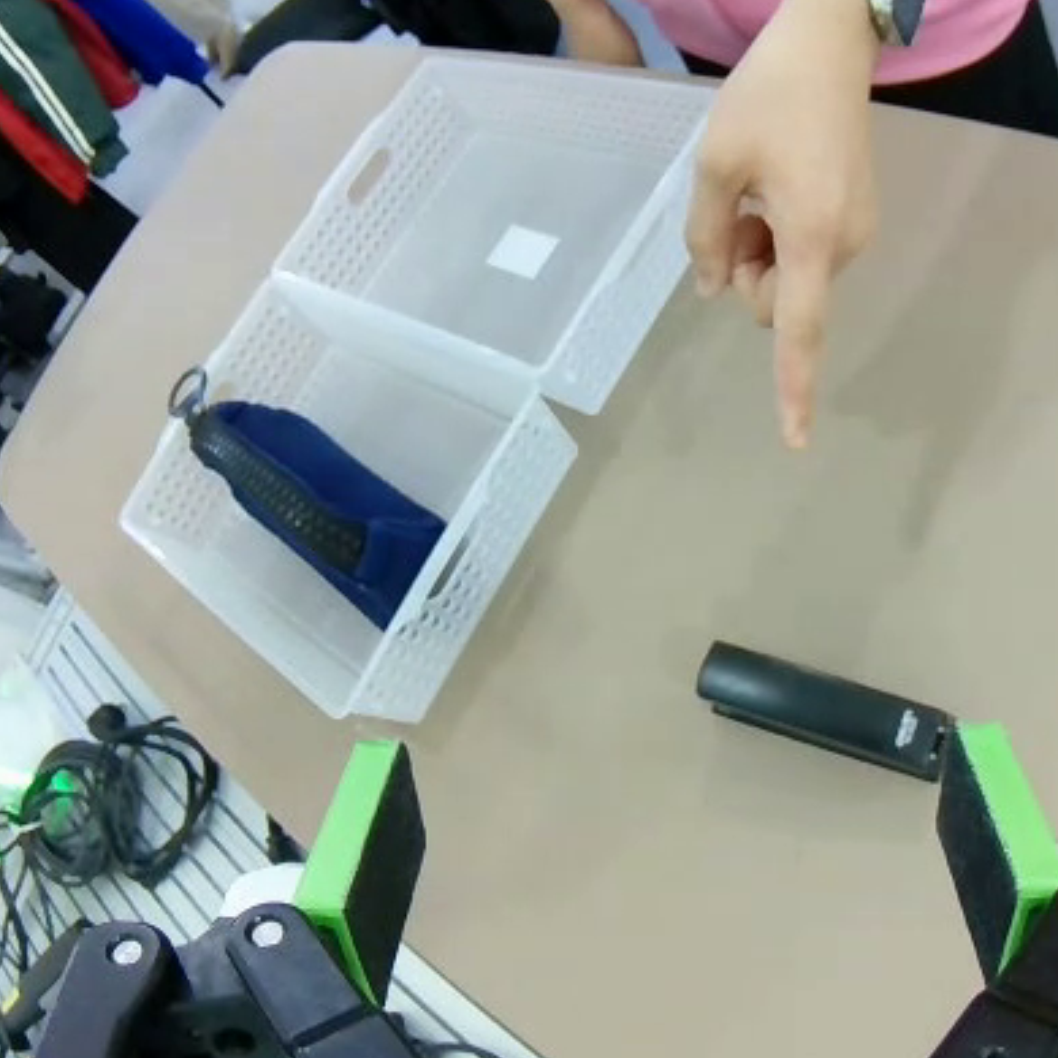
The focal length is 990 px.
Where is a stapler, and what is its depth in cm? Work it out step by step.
Pixel: (826, 712)
Edges: (811, 745), (833, 676)
Size in pixels = sqrt((833 - 811)^2 + (745 - 676)^2) = 72 px
Physical size ≈ 3.3 cm
Depth = focal length * physical size / size in pixels = 990 * 3.3 / 72 = 45.4 cm
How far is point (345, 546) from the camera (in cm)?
52.8
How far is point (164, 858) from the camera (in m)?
0.752
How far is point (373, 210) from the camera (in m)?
0.722
